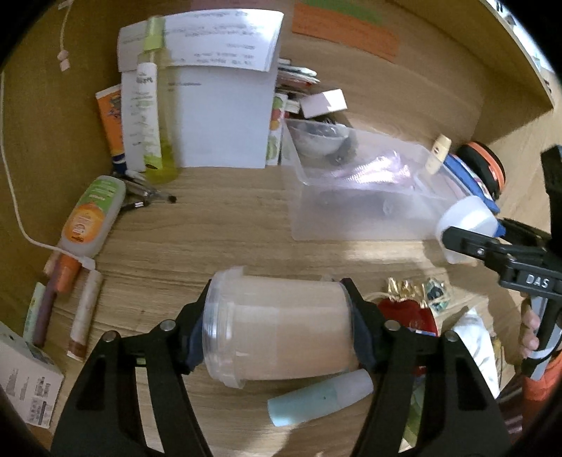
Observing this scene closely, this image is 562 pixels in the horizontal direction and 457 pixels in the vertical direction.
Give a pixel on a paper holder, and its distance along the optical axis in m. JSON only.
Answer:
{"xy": [218, 116], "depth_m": 0.244}

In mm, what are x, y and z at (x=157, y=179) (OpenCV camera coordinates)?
(-162, -63, 246)

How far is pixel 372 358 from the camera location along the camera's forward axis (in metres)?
0.062

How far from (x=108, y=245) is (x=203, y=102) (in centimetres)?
20.3

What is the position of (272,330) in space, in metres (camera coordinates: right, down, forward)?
(-0.003, 0.041, 0.078)

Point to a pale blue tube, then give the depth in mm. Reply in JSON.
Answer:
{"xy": [320, 397], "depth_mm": 102}

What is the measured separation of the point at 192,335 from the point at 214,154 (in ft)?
0.859

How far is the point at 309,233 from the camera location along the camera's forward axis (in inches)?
8.25

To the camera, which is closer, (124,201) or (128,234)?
(128,234)

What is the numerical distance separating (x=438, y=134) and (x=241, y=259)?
53.4 cm

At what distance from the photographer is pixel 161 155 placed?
0.226 m

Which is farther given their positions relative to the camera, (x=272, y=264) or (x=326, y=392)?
(x=272, y=264)

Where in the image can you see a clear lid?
[220,328]

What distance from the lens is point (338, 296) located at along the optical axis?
0.096m

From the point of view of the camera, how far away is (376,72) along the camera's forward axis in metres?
0.303

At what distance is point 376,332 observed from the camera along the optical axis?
70 millimetres

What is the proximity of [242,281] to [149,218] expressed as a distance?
17.4 cm

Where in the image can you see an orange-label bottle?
(88, 218)

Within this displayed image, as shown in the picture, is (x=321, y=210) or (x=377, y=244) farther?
(x=377, y=244)

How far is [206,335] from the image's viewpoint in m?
0.077

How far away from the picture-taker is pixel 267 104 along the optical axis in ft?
0.786
